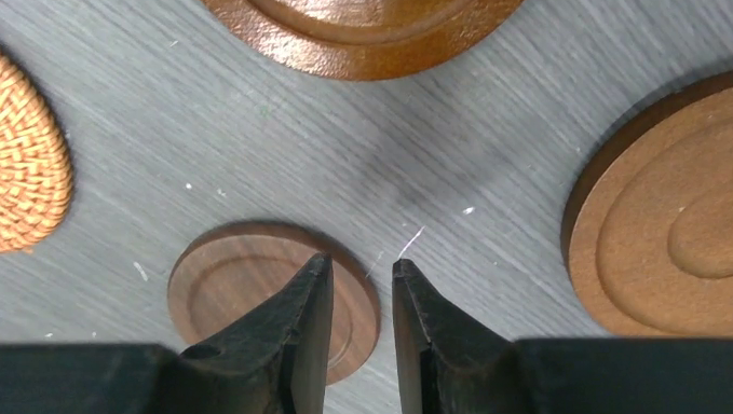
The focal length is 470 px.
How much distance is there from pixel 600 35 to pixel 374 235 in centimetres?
9.9

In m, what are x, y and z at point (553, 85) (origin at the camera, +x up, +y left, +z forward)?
(0.038, -0.058, 0.144)

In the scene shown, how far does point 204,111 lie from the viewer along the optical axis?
0.16 meters

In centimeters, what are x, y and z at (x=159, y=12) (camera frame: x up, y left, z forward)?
(5.9, 6.3, 14.2)

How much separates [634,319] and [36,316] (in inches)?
10.20

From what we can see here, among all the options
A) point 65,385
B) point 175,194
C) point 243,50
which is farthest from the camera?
point 175,194

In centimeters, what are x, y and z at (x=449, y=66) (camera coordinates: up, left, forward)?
(4.3, -2.6, 14.4)

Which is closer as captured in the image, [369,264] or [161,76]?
[161,76]

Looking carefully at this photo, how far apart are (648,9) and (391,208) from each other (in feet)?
0.33

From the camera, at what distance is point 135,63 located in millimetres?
151

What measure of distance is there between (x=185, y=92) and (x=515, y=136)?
4.32 inches

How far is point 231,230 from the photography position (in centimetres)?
17.8

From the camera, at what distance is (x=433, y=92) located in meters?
0.15

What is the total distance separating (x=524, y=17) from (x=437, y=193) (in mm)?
63

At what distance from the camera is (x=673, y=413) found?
0.03 meters

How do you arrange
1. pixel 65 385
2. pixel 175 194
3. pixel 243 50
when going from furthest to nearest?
pixel 175 194 > pixel 243 50 > pixel 65 385

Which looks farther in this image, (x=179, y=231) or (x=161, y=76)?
(x=179, y=231)

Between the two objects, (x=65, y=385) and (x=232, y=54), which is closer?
(x=65, y=385)

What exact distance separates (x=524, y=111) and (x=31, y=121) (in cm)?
16.3

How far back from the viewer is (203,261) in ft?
0.59

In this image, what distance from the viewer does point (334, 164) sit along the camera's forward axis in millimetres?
164

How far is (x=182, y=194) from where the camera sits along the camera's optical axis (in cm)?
17.5

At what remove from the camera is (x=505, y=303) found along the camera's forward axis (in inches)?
7.44
